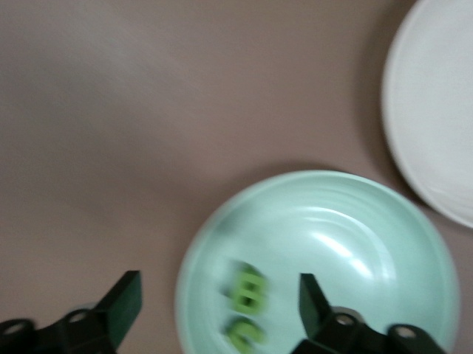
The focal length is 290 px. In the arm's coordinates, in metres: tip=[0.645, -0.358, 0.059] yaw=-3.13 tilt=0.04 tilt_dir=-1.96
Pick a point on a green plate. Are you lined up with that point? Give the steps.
Green plate: pixel (337, 226)
Spot straight below the gripper: (224, 257)
Gap right in the picture ≈ 0.088 m
Gap up in the picture ≈ 0.021 m
Picture right, in the arm's axes = (cos(yaw), sin(yaw)) = (cos(-3.13), sin(-3.13)) = (-1.000, -0.012)
Picture up, in the arm's axes = (-sin(yaw), cos(yaw)) = (0.012, -1.000)
Move = gap right · picture right + gap up · picture up = 0.088 · (-1.000, -0.012) + 0.021 · (0.012, -1.000) = (-0.088, -0.022) m
New position = tip + move = (0.645, -0.358) + (-0.088, -0.022) = (0.557, -0.380) m
Distance to move = √((-0.088)² + (-0.022)²) = 0.091 m
Lined up (within 0.02 m)? 0.091 ≥ 0.02, so no
